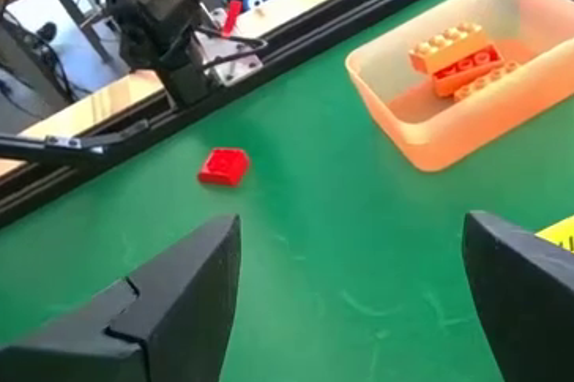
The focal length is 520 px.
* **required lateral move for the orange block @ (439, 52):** right
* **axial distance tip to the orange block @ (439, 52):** 0.387 meters
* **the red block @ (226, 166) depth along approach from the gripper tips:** 0.376 meters
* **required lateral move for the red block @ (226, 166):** left
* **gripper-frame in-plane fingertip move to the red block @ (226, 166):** 0.099 meters left, 0.132 meters down
